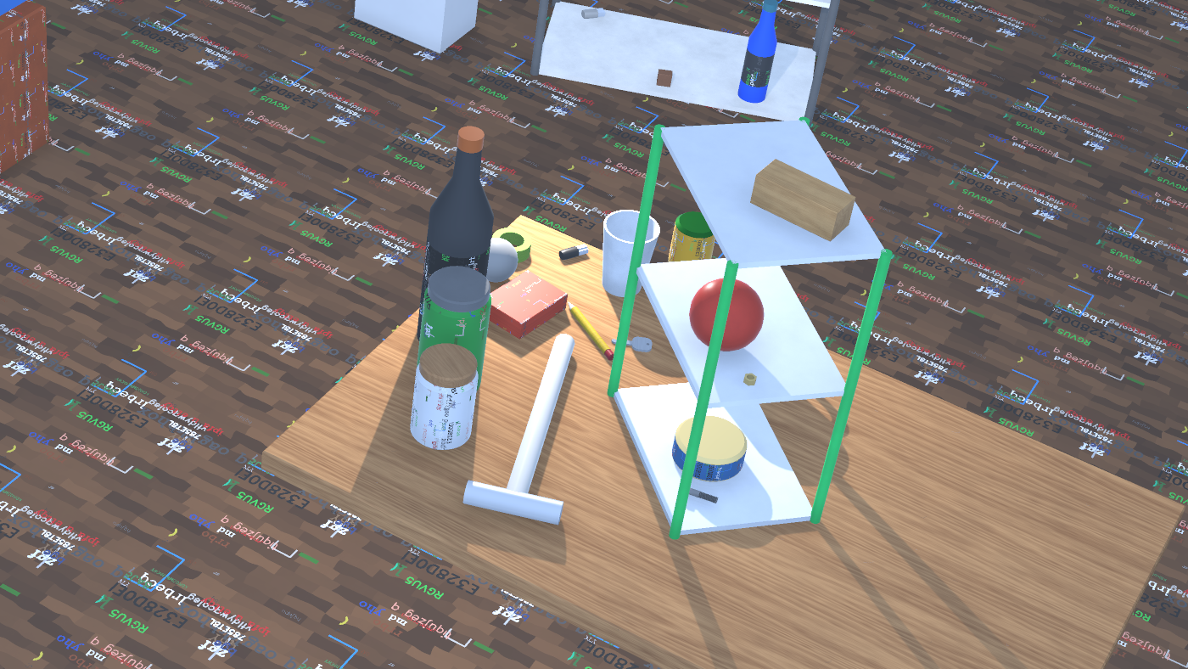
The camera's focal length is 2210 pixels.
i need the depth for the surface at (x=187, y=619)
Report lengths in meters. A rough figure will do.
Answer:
3.4 m
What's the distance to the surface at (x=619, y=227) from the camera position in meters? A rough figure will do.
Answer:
2.8 m
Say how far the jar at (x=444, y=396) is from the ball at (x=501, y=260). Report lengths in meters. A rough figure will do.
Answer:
0.3 m
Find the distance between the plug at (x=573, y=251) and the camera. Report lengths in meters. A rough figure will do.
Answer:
2.9 m
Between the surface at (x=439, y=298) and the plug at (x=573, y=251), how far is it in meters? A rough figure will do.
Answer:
0.4 m
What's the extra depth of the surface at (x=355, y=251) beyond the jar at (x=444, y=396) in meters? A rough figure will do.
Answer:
1.6 m
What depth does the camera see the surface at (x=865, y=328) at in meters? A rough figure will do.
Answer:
2.4 m
